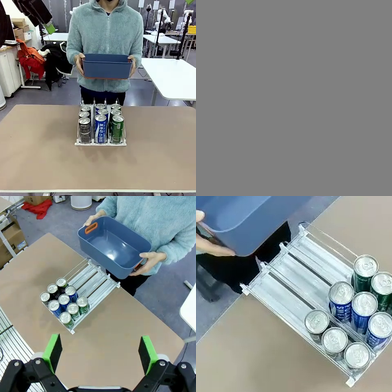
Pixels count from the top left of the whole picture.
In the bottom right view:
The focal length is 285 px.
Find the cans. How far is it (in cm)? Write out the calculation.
Location: (360, 319)
Opposite edges: (352, 312), (373, 313)
Size in pixels = √((373 − 352)² + (313 − 312)²) = 21 px
Physical size ≈ 4.2 cm
Depth = focal length × physical size ÷ size in pixels = 285 × 4.2 ÷ 21 = 57.0 cm
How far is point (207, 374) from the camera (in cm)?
70.9
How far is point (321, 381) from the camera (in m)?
0.663
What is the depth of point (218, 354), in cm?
71.8
